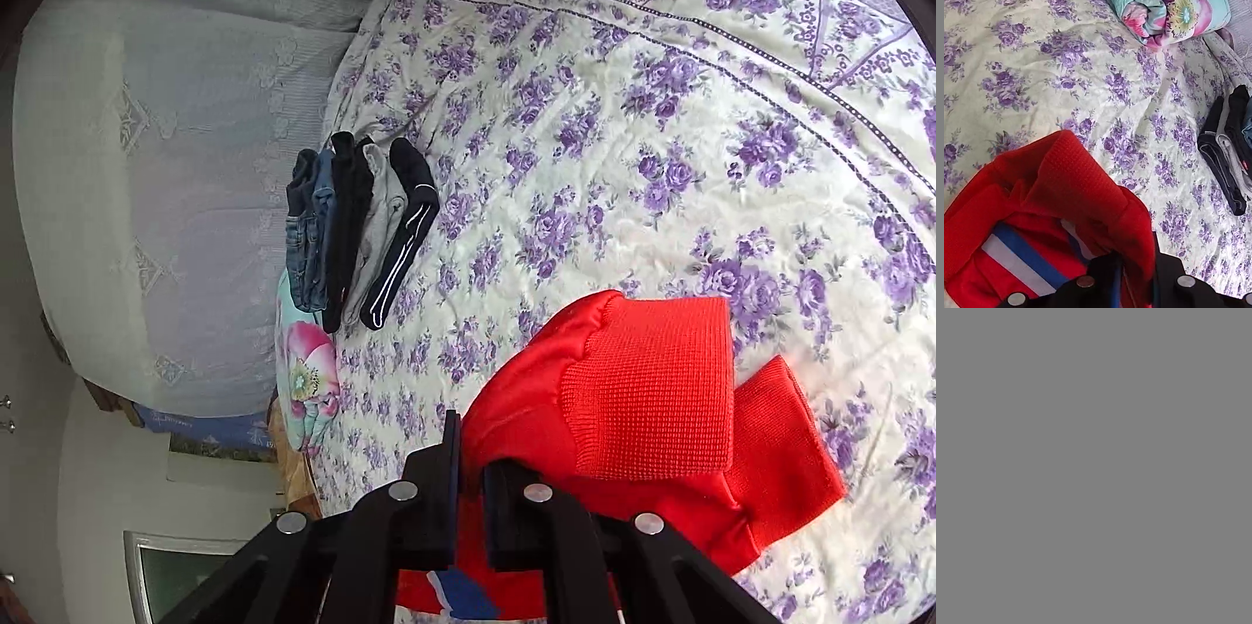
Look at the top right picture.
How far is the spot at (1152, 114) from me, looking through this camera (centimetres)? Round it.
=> 35 centimetres
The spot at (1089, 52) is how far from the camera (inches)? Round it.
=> 11 inches
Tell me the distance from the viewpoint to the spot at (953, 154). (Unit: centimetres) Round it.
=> 17 centimetres
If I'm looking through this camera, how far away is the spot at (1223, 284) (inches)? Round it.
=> 16 inches
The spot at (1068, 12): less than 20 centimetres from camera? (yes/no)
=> no
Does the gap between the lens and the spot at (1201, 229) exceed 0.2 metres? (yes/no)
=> yes
